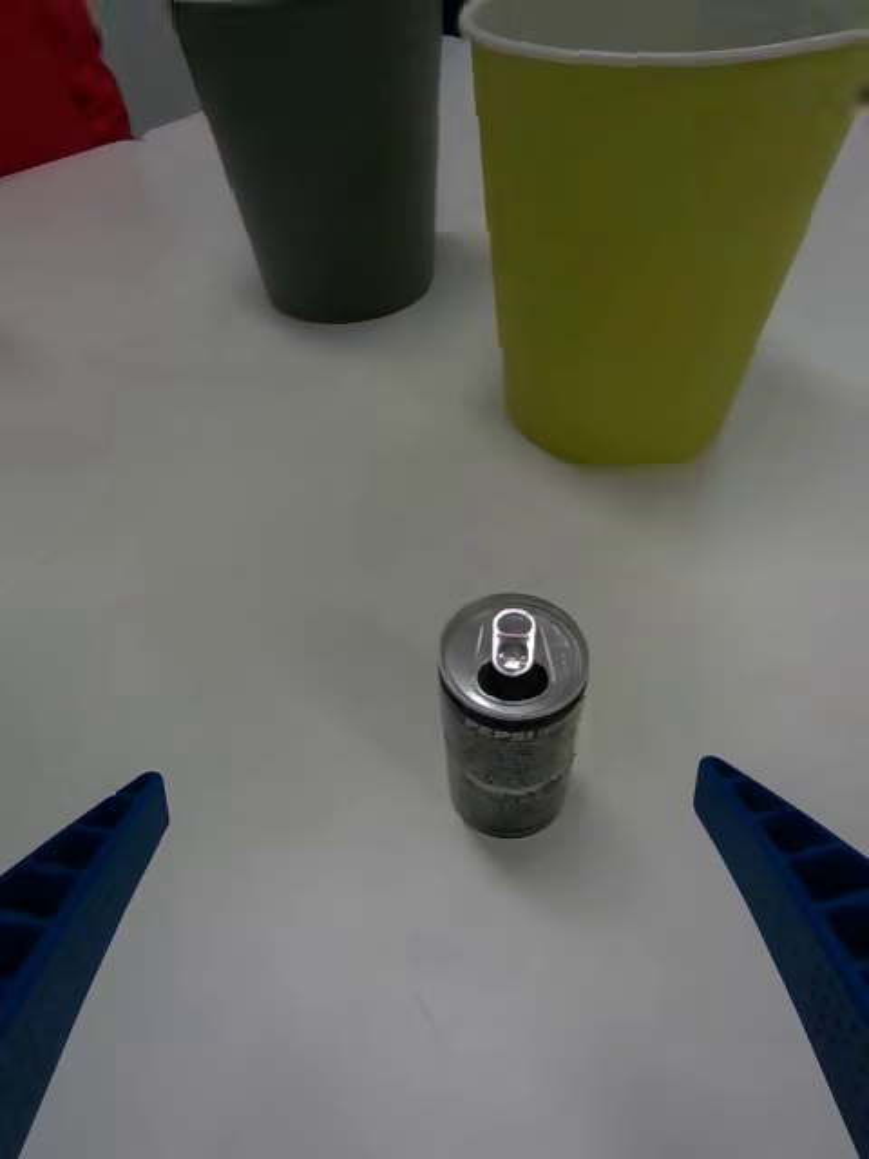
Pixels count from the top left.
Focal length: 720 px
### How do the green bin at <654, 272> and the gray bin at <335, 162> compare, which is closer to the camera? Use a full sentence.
Of the green bin at <654, 272> and the gray bin at <335, 162>, the one in front from the camera's view is the green bin.

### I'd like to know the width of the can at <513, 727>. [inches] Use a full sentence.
The span of the can at <513, 727> from edge to edge is 1.9 inches.

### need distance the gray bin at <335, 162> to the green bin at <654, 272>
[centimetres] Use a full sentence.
Going straight from the gray bin at <335, 162> to the green bin at <654, 272> covers 28.2 centimetres.

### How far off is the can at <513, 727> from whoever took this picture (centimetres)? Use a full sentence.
The z-distance from the camera to the can at <513, 727> is 23.0 centimetres.

